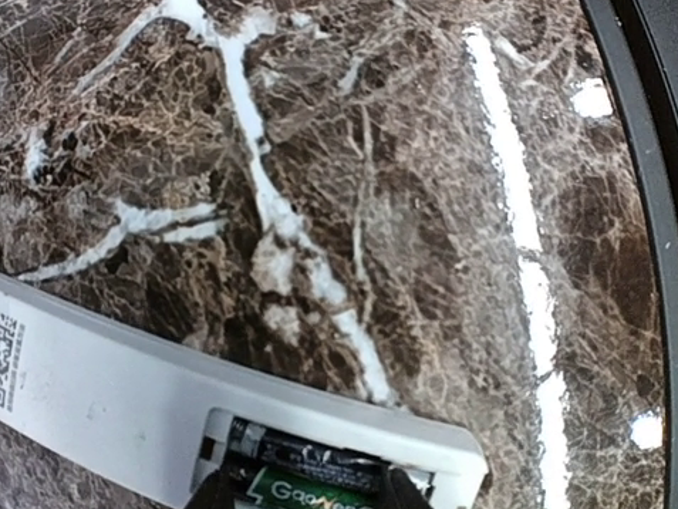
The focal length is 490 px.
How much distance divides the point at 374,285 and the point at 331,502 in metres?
0.052

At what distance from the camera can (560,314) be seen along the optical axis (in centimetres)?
11.2

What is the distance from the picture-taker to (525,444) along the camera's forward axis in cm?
11.2

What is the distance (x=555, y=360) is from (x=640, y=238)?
3.9cm

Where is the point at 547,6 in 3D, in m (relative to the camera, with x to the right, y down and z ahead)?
(0.059, -0.067, 0.114)

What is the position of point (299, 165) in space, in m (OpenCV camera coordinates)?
(-0.010, -0.022, 0.120)

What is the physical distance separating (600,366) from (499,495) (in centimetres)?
4.2

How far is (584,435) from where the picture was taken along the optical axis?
110mm

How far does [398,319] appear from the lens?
4.57 inches

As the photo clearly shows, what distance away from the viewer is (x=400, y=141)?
0.117 m

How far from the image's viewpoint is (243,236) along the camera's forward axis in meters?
0.121

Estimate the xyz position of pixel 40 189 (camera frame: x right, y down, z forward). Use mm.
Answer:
(-90, -19, 127)

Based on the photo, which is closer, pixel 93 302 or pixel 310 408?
pixel 310 408

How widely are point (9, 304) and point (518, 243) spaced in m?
0.128

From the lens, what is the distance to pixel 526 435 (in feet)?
0.367

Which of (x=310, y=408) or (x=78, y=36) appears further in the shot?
(x=78, y=36)

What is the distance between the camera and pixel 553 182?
11.3 cm

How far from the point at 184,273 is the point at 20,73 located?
0.093 meters

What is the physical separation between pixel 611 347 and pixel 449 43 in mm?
88

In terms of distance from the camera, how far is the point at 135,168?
0.407ft
